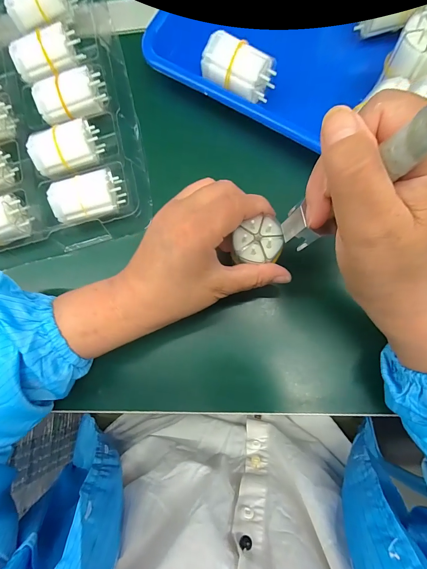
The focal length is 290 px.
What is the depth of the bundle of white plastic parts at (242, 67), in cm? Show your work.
Edges: (203, 49), (274, 87)
Real size ≈ 7.1 cm
Size in the image = √((274 - 203)² + (87 - 49)²) = 81 px
Depth = focal length × real size / size in the image = 290 × 7.1 / 81 = 25.4 cm
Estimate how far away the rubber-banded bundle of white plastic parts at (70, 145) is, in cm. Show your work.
Edges: (28, 154), (99, 132)
Real size ≈ 7.0 cm
Size in the image = √((99 - 28)² + (154 - 132)²) = 74 px
Depth = focal length × real size / size in the image = 290 × 7.0 / 74 = 27.4 cm
